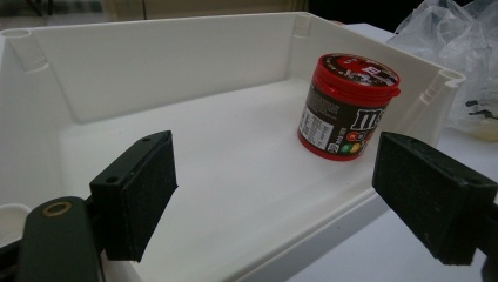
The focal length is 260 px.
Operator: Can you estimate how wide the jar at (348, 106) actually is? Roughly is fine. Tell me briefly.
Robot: 59 millimeters or so.
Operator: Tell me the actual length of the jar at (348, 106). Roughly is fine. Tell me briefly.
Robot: 90 millimeters, roughly.
